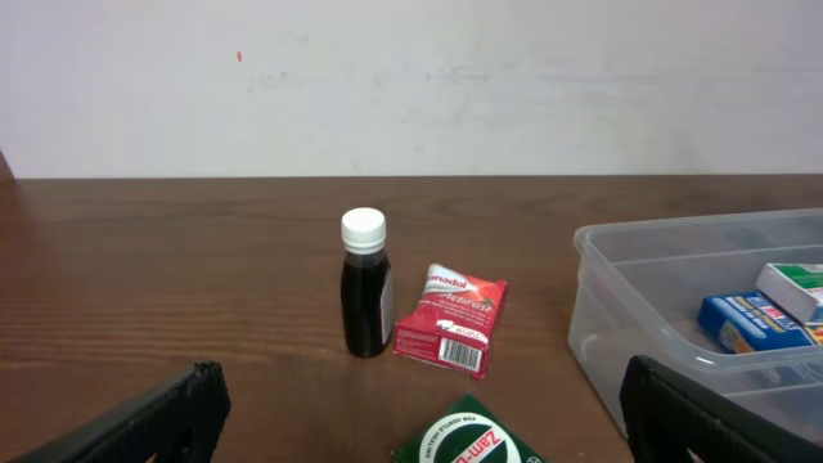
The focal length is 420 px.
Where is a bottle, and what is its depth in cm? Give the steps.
Location: (367, 301)
Edge pixels: (341, 282), (391, 282)
Size in pixels = 391 − 341 = 50 px
True size ≈ 3.6 cm
Distance = focal length × true size ÷ size in pixels = 420 × 3.6 ÷ 50 = 30.2 cm
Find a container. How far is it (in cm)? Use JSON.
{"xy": [659, 264], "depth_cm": 31.2}
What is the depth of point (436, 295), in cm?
32.7
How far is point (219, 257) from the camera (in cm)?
43.9
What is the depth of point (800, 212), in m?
0.302
